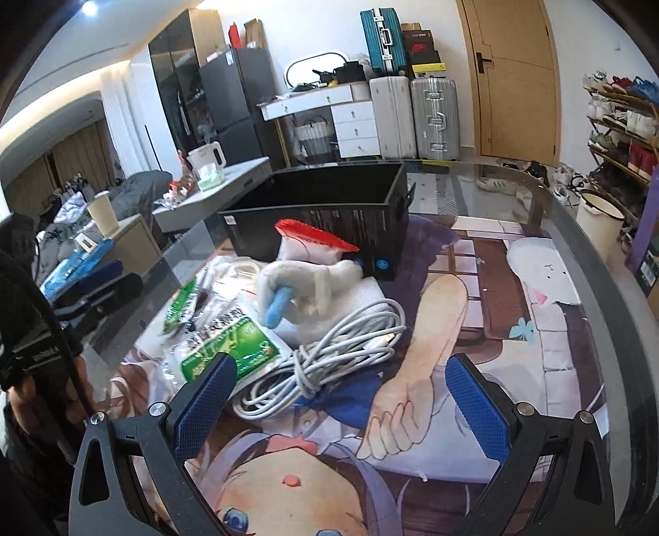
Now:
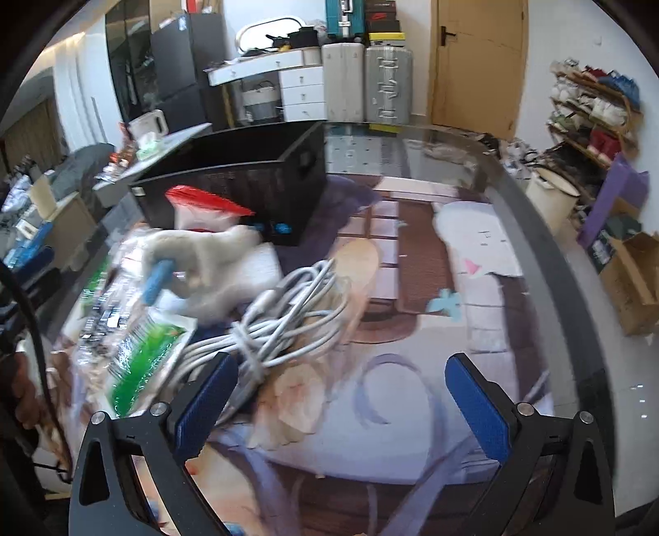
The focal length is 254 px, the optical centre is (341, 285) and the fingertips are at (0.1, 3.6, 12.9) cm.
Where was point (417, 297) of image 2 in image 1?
[499, 325]
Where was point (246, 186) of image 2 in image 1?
[351, 224]
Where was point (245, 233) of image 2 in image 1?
[352, 268]
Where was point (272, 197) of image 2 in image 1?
[376, 236]
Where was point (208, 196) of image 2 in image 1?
[315, 231]
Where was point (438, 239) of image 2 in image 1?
[512, 274]
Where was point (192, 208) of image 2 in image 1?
[301, 241]
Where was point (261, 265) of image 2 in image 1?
[370, 297]
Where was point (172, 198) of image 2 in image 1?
[281, 231]
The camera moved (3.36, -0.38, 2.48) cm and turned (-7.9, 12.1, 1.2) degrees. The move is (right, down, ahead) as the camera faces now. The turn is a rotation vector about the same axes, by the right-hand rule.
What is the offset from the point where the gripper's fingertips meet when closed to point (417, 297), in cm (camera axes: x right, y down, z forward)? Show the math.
Match in image 1: (499, 325)
Lens distortion: too large to triangulate
Estimated depth ≈ 16.5 cm
Right of the camera ≈ 5.1 cm
Down from the camera ≈ 0.8 cm
Offset = (right, down, depth) − fingertips = (5.1, 0.8, 16.5) − (0.1, 3.6, 12.9) = (5.0, -2.8, 3.6) cm
Between the fingers? no
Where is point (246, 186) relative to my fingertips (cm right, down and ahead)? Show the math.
Match in image 1: (351, 224)
Lens distortion: too large to triangulate
Estimated depth ≈ 16.2 cm
Right of the camera ≈ -6.8 cm
Down from the camera ≈ -7.1 cm
Offset = (right, down, depth) − fingertips = (-6.8, -7.1, 16.2) − (0.1, 3.6, 12.9) = (-6.9, -10.7, 3.3) cm
Between the fingers? no
